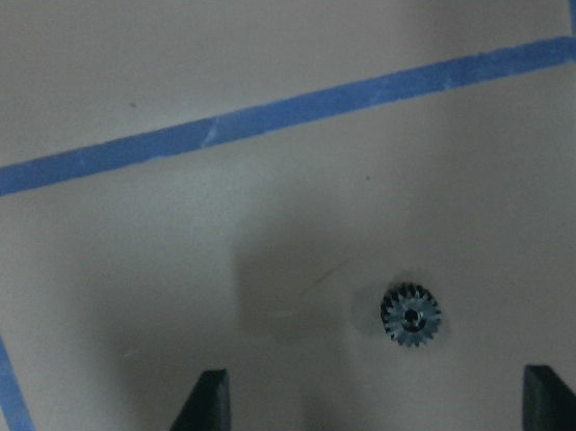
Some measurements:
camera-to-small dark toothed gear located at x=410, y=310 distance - 18 cm
